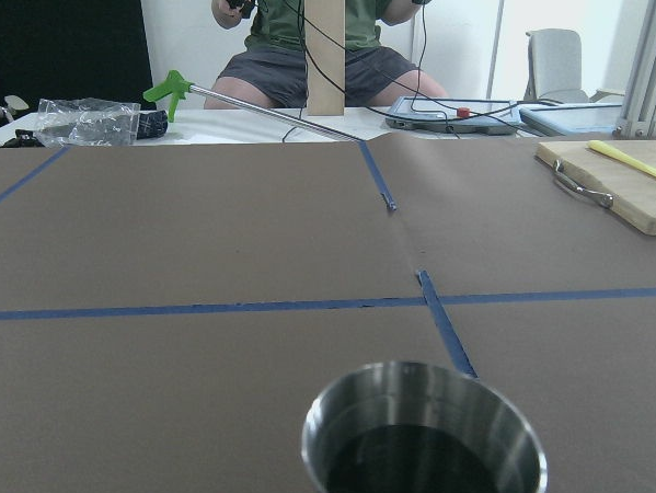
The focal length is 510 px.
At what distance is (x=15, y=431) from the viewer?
9.96 inches

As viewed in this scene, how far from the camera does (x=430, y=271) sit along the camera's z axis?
0.393 m

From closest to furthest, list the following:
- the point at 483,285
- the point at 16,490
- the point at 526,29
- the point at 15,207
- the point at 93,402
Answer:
the point at 16,490
the point at 93,402
the point at 483,285
the point at 15,207
the point at 526,29

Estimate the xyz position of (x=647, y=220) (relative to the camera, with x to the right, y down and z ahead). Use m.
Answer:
(0.278, -0.022, 0.444)

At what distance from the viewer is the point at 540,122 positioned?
112.2cm

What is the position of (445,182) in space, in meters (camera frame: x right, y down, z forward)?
(0.130, -0.071, 0.567)

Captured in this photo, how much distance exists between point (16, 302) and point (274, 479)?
0.242 meters

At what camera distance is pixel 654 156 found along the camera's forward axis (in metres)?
0.593

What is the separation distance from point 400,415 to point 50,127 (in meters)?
0.977

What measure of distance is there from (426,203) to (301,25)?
3.070 ft

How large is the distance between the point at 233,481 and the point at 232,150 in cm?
51.1

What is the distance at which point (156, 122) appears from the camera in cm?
109.9

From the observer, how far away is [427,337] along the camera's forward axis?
32.0cm

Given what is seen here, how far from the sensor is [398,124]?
117.1 centimetres

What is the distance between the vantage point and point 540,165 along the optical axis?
614 millimetres

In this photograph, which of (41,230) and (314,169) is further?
(314,169)

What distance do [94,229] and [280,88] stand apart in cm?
112.5

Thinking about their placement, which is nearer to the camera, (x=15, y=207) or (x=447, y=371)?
(x=447, y=371)

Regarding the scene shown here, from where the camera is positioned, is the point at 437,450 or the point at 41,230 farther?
the point at 41,230

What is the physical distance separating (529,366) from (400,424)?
7.81 inches

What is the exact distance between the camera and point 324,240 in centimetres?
44.2

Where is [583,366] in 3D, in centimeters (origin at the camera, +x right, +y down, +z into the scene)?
(14.7, 6.9, 29.5)

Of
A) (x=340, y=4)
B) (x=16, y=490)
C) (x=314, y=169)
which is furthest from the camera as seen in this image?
(x=340, y=4)
